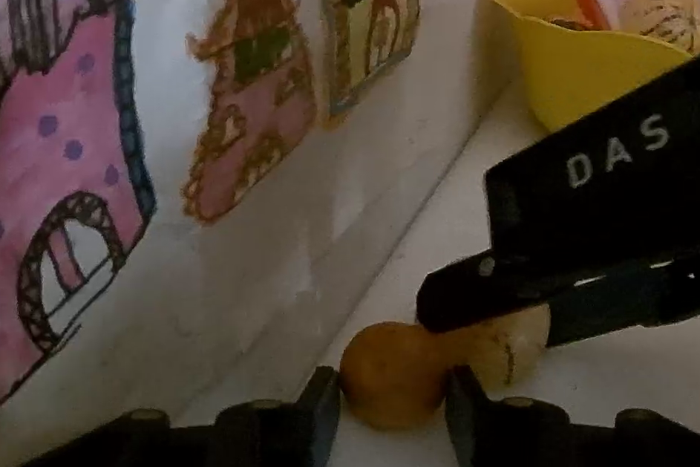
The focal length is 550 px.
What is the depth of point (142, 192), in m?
0.09
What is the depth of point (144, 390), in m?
0.10
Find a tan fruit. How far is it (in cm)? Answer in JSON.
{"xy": [396, 367], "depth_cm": 15.0}
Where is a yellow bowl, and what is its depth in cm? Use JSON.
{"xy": [574, 72], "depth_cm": 27.6}
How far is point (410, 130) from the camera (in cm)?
23.5
